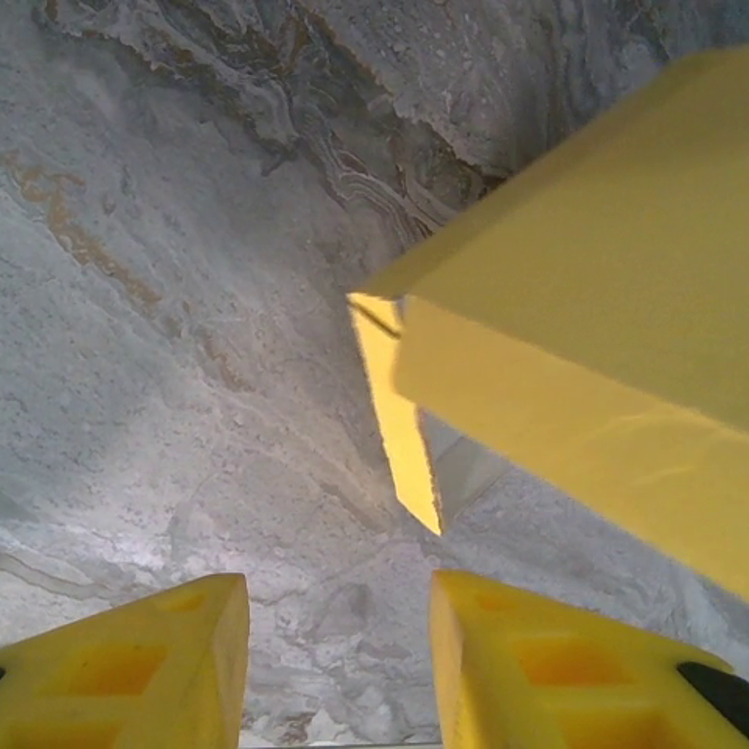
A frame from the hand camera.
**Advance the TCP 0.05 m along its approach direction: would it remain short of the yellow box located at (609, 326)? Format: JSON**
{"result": true}

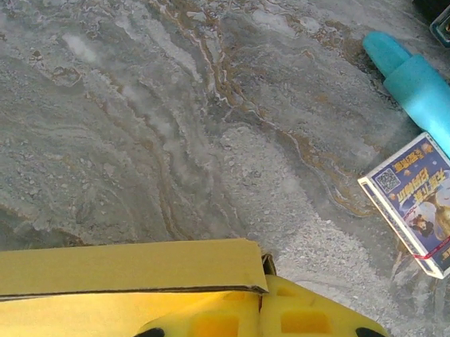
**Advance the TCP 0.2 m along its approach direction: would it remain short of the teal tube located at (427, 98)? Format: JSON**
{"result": false}

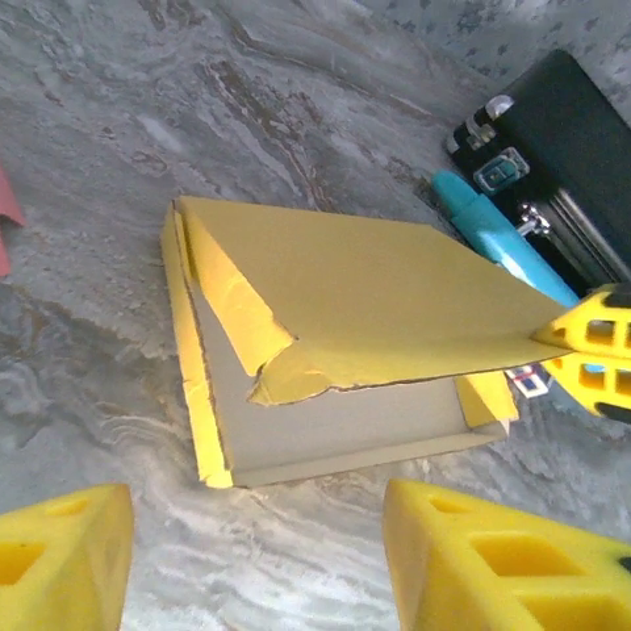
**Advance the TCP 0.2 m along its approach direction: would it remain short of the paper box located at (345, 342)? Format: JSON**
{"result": false}

